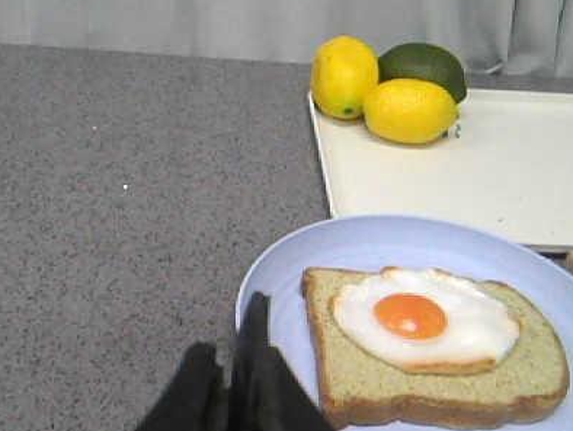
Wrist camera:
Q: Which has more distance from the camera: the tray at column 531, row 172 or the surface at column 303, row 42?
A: From the camera's viewpoint, the farther of the surface at column 303, row 42 and the tray at column 531, row 172 is the surface at column 303, row 42.
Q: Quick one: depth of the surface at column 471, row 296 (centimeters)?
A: The surface at column 471, row 296 is at a depth of 43.0 centimetres.
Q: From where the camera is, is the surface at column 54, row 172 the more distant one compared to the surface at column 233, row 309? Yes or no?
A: yes
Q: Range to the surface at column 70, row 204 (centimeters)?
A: The surface at column 70, row 204 has a depth from the camera of 52.6 centimetres.
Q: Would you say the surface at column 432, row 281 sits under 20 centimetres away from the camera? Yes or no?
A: no
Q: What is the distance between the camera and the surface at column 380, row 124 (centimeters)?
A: The camera is separated from the surface at column 380, row 124 by 63.6 centimetres.
